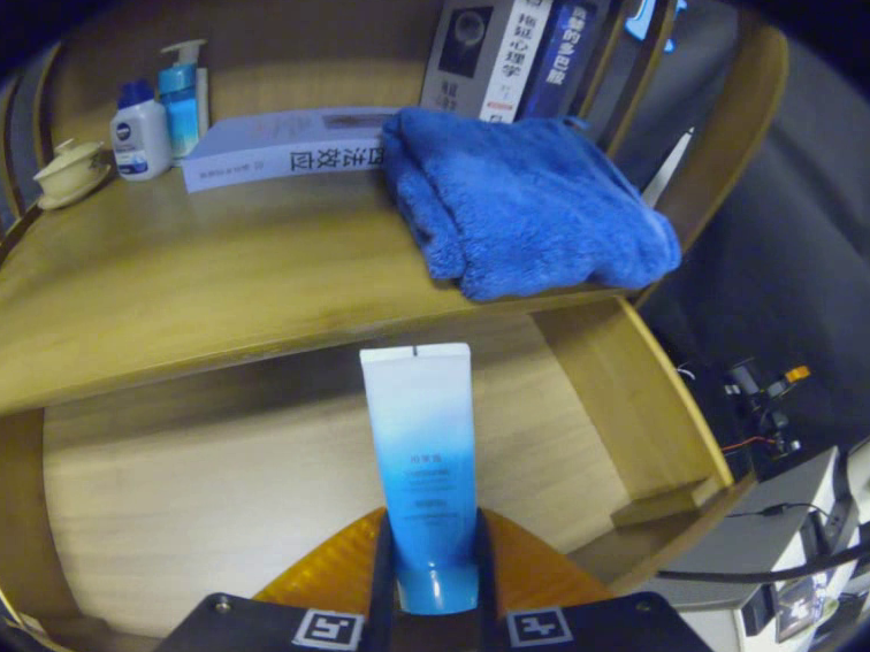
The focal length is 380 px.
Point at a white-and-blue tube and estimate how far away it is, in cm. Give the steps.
Location: (421, 465)
Edge pixels: (382, 484), (474, 476)
Span in the image = √((474 - 382)² + (484 - 476)²) = 92 px
Physical span ≈ 3.3 cm
Distance = focal length × physical span / span in the image = 380 × 3.3 / 92 = 13.6 cm
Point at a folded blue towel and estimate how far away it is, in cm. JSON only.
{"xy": [521, 206], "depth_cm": 16.6}
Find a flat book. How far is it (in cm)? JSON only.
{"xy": [285, 150], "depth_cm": 22.1}
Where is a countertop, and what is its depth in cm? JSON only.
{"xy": [153, 291], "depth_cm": 16.5}
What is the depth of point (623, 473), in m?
0.275
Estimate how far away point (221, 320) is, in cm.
16.3
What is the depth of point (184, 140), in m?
0.223
